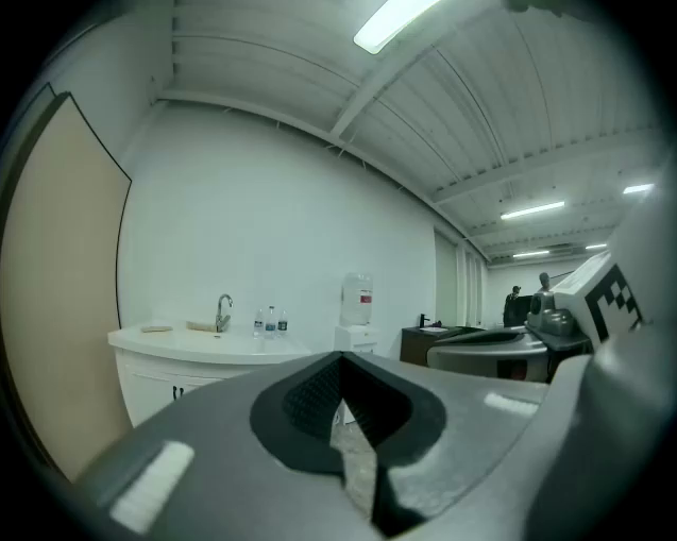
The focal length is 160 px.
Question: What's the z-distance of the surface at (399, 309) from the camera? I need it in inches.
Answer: Close to 75.2in.

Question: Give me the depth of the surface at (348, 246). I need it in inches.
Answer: Approximately 62.5in.

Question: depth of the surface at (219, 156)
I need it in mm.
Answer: Approximately 1015mm.

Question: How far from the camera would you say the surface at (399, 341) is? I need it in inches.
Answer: 74.0in from the camera.

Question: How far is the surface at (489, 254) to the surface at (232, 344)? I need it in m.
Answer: Best guess: 6.597m.

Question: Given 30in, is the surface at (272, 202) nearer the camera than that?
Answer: Nope

